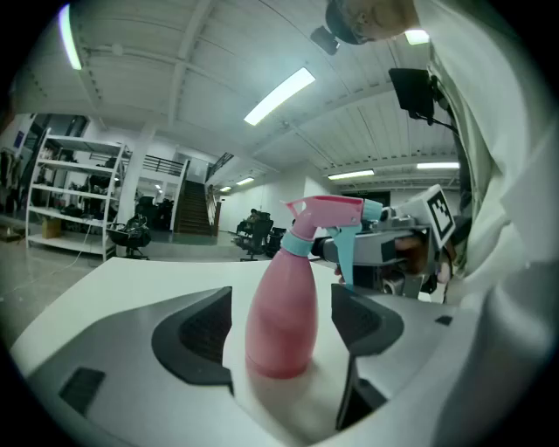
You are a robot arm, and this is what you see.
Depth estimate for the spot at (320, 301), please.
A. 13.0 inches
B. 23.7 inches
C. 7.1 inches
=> A. 13.0 inches
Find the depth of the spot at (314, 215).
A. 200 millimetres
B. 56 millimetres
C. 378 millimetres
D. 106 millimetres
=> D. 106 millimetres
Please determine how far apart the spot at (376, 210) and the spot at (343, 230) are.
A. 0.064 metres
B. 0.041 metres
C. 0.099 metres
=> B. 0.041 metres
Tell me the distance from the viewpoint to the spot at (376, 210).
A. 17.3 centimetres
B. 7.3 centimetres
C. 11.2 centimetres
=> C. 11.2 centimetres
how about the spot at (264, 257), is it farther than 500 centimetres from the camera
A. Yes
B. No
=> B. No
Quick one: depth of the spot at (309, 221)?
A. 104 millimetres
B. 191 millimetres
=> A. 104 millimetres
